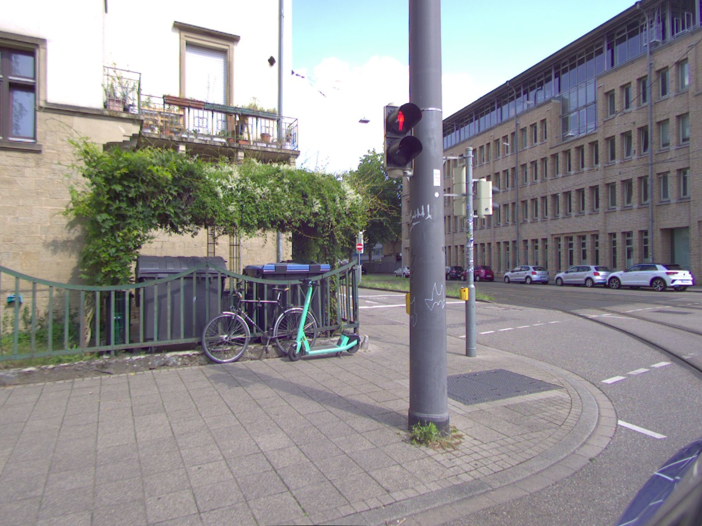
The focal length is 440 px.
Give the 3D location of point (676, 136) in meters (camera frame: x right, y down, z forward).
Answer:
(20.29, -7.61, 28.80)

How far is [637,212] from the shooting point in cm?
3128

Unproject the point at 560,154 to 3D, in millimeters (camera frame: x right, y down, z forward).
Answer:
(17128, -8616, 37088)

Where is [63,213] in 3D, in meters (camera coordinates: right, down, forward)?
(-5.51, -0.92, 7.96)

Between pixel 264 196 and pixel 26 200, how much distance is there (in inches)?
198

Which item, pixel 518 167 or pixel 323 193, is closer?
pixel 323 193

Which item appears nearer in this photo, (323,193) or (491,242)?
(323,193)

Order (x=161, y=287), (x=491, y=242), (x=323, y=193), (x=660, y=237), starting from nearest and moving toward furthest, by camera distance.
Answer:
(x=161, y=287) < (x=323, y=193) < (x=660, y=237) < (x=491, y=242)

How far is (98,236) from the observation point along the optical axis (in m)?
6.13

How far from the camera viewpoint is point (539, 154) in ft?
130

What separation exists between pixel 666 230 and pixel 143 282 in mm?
33345

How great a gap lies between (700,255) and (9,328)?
1322 inches

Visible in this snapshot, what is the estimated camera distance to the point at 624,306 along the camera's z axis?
606 inches

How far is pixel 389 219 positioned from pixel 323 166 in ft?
206

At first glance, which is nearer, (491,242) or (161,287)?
(161,287)

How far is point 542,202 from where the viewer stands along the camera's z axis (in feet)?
129

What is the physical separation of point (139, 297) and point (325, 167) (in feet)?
13.5

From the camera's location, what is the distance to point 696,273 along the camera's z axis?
2782 cm

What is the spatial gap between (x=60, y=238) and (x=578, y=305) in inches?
618

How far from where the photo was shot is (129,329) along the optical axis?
21.0 feet

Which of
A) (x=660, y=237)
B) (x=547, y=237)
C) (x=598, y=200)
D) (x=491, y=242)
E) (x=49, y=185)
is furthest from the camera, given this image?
(x=491, y=242)

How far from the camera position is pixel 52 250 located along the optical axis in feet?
27.2

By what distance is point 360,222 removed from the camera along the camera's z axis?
25.0 feet
